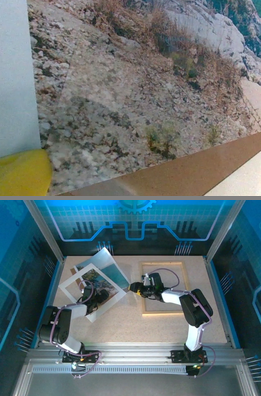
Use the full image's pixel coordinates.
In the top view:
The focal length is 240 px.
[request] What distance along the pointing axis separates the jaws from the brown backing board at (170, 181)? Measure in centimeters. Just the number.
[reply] 1.7
